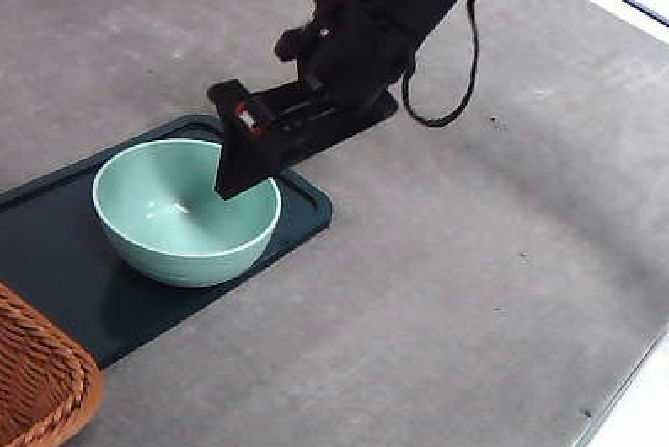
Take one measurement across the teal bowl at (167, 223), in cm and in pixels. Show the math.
Real span ≈ 12.0 cm
Edge pixels: (108, 162), (257, 258)
Span in the image = √((257 − 108)² + (258 − 162)²) = 177 px
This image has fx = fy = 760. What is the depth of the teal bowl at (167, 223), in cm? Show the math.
Depth = focal length × real span ÷ span in the image = 760 × 12.0 ÷ 177 = 51.5 cm
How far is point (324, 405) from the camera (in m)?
0.493
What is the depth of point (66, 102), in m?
0.638
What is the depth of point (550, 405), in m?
0.537
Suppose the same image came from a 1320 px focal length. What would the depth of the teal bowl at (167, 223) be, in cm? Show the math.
Depth = focal length × real span ÷ span in the image = 1320 × 12.0 ÷ 177 = 89.5 cm
